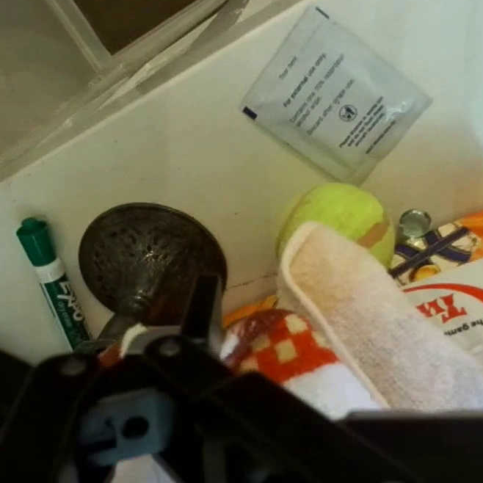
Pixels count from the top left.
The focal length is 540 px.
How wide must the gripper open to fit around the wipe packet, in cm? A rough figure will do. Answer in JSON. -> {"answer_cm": 8}
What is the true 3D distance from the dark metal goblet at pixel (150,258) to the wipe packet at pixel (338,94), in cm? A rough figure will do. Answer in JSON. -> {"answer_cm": 14}
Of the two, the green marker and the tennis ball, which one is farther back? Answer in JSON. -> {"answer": "green marker"}
